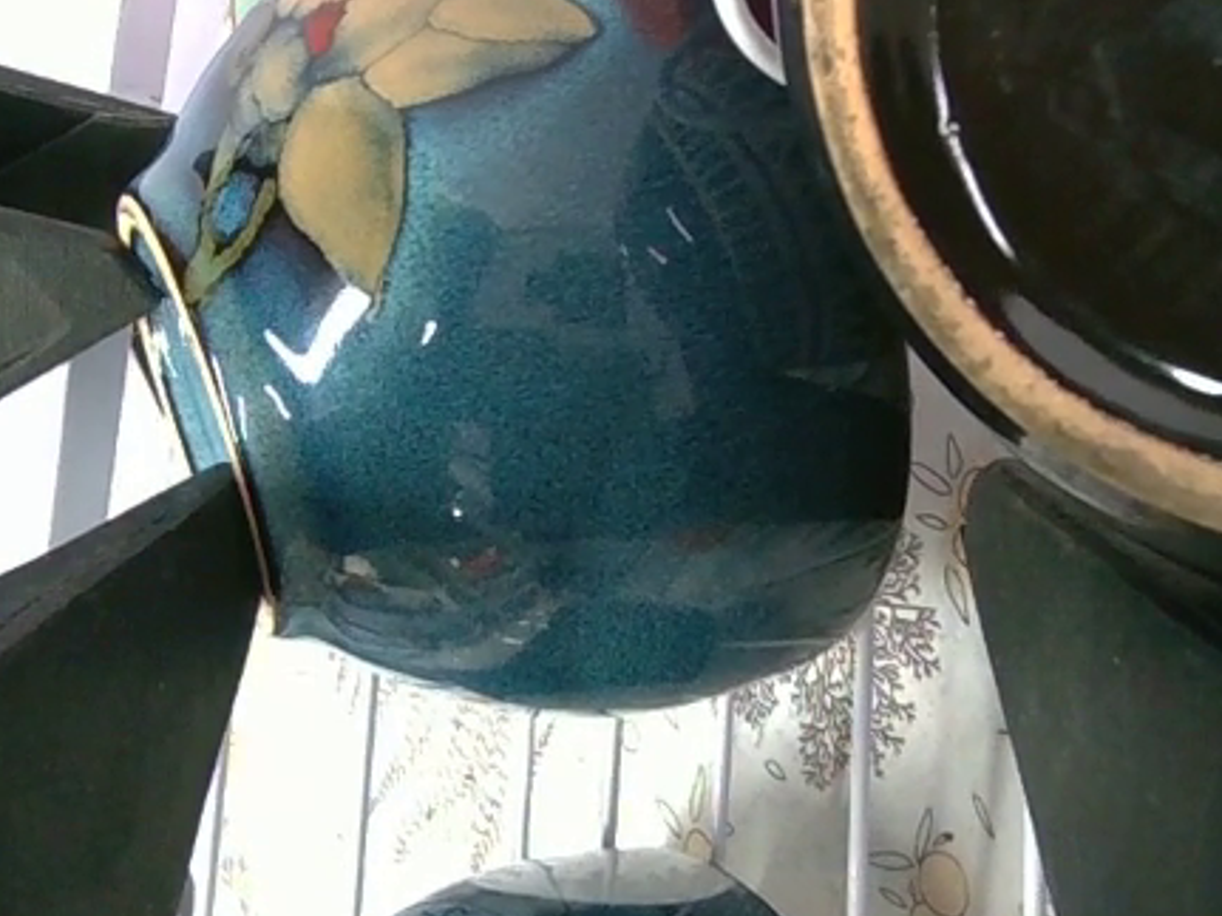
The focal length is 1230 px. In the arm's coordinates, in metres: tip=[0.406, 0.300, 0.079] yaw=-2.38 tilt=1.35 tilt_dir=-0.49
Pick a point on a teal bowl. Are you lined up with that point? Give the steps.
Teal bowl: at (523, 338)
Spot straight below the gripper: (614, 488)
Error right in the picture ≈ 0.022 m, ignoring height (the point only appears left of the landing spot because of the viewpoint)
Error up in the picture ≈ 0.010 m
Picture right, in the arm's axes = (cos(yaw), sin(yaw)) = (cos(-2.38), sin(-2.38)) = (-0.724, -0.690)
Picture up, in the arm's axes = (-sin(yaw), cos(yaw)) = (0.690, -0.724)
Move = error right * picture right + error up * picture up = 0.022 * (-0.724, -0.690) + 0.010 * (0.690, -0.724) = (-0.009, -0.022) m
New position = tip + move = (0.406, 0.300) + (-0.009, -0.022) = (0.397, 0.278) m
Length of the move = sqrt((-0.009)^2 + (-0.022)^2) = 0.024 m
Lined up (within 0.02 m)? 0.024 >= 0.02, so no
